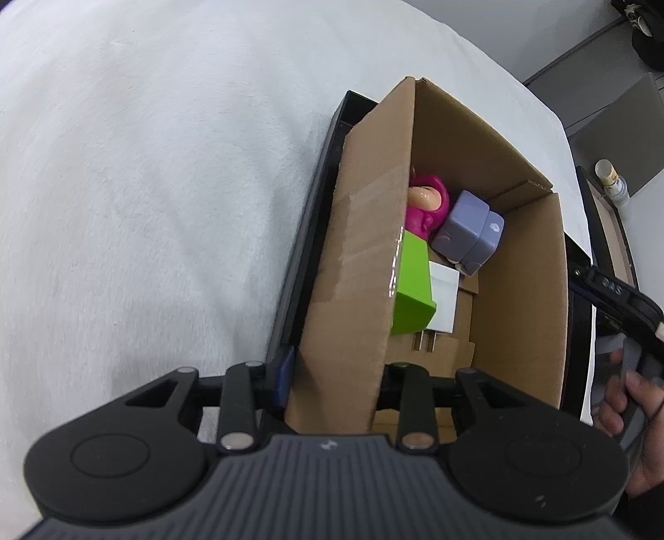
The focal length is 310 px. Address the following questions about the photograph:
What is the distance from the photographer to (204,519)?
3.7 cm

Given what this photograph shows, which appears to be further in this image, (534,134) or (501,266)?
(534,134)

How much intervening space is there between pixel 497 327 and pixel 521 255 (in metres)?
0.059

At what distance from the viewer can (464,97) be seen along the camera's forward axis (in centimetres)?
33.6

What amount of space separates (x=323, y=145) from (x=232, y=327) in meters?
0.148

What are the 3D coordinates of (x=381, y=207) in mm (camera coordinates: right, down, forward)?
(22, -28, 120)

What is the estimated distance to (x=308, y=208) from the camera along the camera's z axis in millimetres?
189

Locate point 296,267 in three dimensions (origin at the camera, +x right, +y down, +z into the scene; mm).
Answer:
(-17, -6, 174)

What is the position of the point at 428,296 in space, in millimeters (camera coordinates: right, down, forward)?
(54, 9, 157)

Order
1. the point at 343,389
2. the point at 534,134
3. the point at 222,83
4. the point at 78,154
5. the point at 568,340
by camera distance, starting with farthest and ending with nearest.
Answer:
the point at 534,134 > the point at 568,340 > the point at 222,83 > the point at 78,154 > the point at 343,389

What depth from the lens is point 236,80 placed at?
209 millimetres

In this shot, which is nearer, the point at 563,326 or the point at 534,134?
the point at 563,326

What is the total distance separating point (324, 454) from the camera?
5.6 cm

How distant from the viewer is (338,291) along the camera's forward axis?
0.132 m

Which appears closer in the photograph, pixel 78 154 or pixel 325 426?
pixel 325 426

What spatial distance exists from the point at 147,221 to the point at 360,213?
12.8 centimetres

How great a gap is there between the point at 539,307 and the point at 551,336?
0.96 inches

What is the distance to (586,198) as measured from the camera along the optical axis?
1.528ft

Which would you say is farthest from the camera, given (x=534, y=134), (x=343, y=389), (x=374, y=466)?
(x=534, y=134)

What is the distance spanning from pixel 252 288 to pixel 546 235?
0.706ft

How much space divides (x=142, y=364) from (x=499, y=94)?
1.893ft

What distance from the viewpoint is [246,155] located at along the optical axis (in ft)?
0.655

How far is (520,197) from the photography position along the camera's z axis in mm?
203
